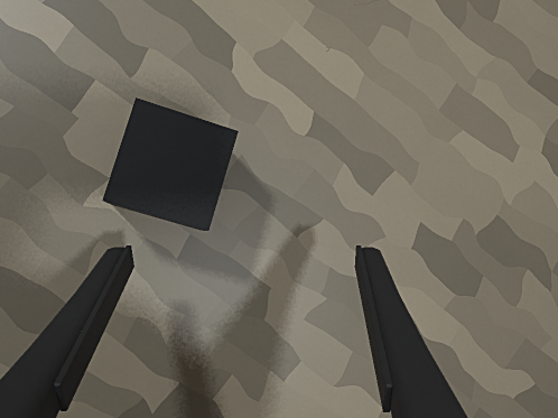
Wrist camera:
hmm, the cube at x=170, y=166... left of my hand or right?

Left.

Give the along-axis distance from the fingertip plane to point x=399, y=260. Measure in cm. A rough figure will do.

3 cm.

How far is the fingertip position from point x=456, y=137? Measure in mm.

84 mm.

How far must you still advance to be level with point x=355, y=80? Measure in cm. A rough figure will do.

6 cm.

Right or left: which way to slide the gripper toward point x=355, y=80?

Right.

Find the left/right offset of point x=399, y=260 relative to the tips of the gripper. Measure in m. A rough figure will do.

Right 0.04 m.

